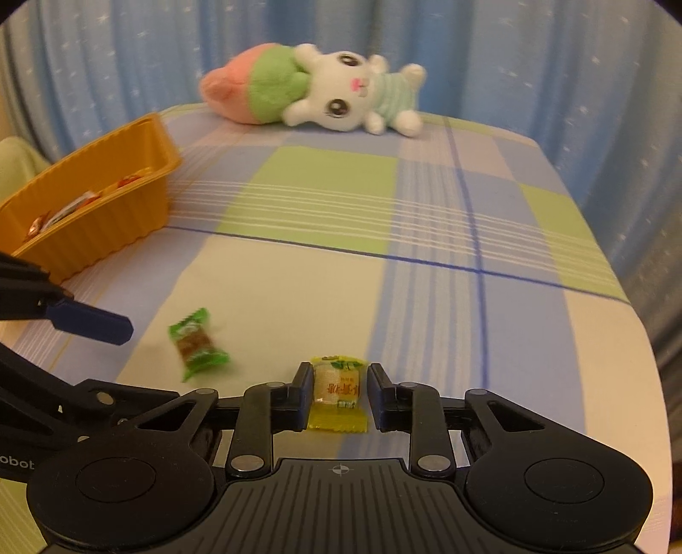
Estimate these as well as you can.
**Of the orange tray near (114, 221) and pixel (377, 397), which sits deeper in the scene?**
The orange tray near (114, 221)

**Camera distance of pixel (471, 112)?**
504 millimetres

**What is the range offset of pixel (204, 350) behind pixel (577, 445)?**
111 millimetres

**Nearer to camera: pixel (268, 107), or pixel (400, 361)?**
Pixel (400, 361)

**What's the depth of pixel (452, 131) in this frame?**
423 millimetres

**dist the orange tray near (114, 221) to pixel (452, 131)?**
457 millimetres

